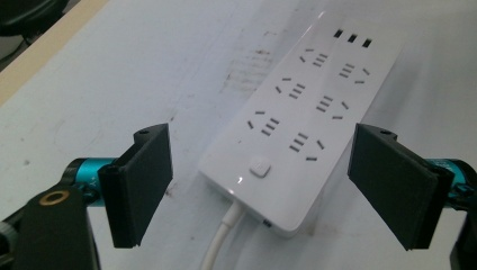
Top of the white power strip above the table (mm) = 32
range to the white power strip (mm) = 181
